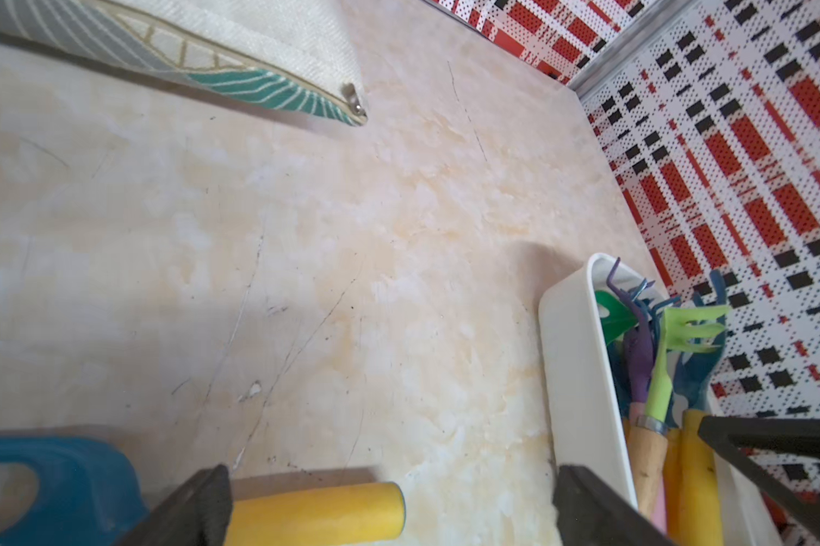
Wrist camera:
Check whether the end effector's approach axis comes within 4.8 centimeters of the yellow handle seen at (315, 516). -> No.
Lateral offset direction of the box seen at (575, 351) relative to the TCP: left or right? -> right
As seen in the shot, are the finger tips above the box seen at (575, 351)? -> No.
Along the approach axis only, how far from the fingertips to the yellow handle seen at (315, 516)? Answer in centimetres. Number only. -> 4.5
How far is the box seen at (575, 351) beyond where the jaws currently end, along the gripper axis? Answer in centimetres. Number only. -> 18.0
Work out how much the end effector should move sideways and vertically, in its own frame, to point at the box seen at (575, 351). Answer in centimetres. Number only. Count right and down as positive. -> (15.1, 9.7)
